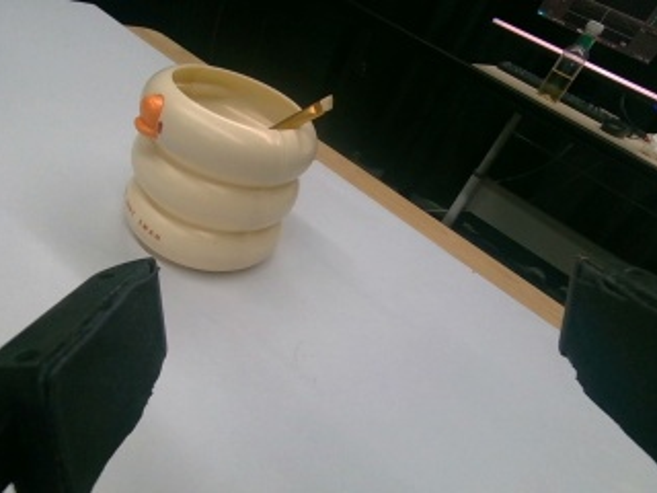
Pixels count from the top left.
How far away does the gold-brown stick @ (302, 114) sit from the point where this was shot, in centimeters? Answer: 24.8 cm
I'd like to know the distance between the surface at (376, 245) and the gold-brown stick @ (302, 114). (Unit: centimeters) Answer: 16.9 cm
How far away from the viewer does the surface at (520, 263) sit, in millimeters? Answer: 2017 mm
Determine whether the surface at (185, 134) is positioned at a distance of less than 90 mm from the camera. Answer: No
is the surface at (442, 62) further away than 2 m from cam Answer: No
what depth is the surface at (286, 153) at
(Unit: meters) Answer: 0.243 m
